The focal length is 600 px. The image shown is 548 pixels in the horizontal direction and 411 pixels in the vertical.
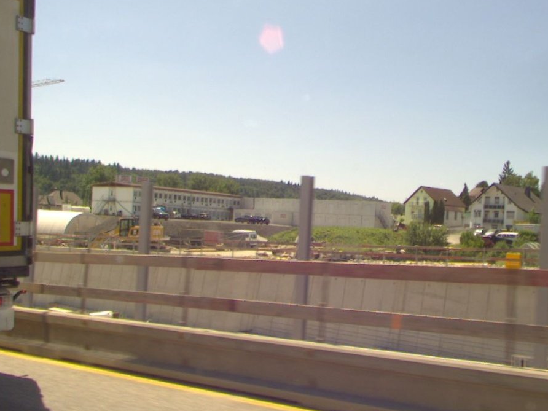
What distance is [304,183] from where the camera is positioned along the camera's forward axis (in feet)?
43.0

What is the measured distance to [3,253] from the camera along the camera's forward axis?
5.87 m

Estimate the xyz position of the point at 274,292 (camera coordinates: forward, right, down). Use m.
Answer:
(39.31, 0.11, 5.41)

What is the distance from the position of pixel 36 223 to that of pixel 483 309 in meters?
29.1

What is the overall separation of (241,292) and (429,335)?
13597mm

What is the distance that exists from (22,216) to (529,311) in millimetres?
29042

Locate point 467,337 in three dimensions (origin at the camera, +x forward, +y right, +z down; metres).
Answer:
(31.52, 10.36, 6.76)

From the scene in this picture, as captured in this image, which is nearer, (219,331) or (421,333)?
(421,333)

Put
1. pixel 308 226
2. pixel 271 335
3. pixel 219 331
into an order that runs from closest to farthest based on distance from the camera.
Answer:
pixel 308 226, pixel 271 335, pixel 219 331

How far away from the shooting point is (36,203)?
615cm

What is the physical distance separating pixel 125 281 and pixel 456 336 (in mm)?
26590

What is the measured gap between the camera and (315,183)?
1317cm

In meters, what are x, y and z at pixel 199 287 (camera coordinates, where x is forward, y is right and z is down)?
(43.18, -5.22, 5.61)

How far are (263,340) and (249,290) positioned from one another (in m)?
3.82

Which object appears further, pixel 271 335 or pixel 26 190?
pixel 271 335

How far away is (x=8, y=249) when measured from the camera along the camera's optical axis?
233 inches

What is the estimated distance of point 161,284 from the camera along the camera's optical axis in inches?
1790

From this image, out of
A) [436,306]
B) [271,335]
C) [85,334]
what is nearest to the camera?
[85,334]

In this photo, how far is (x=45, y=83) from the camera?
6.31m

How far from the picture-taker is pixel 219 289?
4214 centimetres

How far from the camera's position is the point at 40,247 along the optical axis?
6.18 meters

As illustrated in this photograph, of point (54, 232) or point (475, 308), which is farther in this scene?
point (475, 308)

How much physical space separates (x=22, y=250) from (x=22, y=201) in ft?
1.54
